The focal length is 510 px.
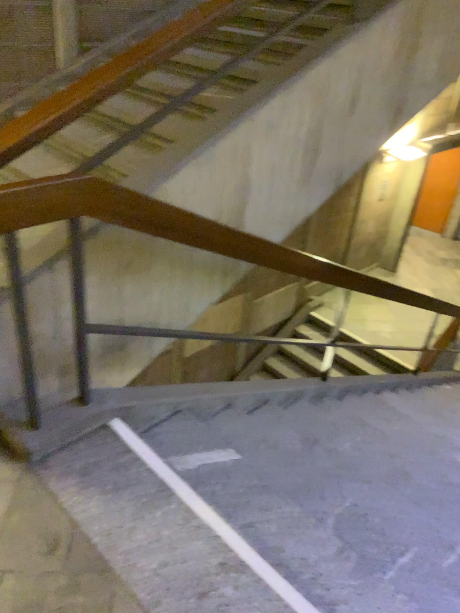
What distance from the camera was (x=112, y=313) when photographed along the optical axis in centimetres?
201

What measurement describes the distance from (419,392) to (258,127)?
3211 millimetres

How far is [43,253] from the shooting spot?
1.75m

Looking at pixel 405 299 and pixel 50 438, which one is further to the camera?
pixel 405 299

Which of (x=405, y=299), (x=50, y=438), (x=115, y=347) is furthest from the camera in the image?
(x=405, y=299)

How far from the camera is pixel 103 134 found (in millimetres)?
3033

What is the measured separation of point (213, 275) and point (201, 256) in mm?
141

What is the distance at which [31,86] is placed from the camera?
3.62 metres

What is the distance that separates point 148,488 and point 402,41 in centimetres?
245

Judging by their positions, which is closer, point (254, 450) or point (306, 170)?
point (254, 450)

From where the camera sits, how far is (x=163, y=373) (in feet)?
7.89

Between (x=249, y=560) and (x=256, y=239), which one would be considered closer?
(x=249, y=560)

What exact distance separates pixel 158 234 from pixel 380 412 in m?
2.41

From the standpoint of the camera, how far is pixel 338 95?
95.6 inches

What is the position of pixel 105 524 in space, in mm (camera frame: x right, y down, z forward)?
(-374, 680, 1552)

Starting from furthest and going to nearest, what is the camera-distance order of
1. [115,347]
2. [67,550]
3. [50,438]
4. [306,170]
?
[306,170], [115,347], [50,438], [67,550]

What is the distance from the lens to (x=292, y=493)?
79.4 inches

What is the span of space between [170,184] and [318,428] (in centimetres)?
158

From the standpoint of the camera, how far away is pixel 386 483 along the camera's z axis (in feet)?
8.12

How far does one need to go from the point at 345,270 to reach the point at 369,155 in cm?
67

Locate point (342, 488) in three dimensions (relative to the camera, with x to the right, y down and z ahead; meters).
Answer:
(0.50, 0.82, 2.24)

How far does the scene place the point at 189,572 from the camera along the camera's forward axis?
1.45 metres

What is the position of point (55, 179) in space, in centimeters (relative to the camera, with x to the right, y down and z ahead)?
(-49, -34, 143)
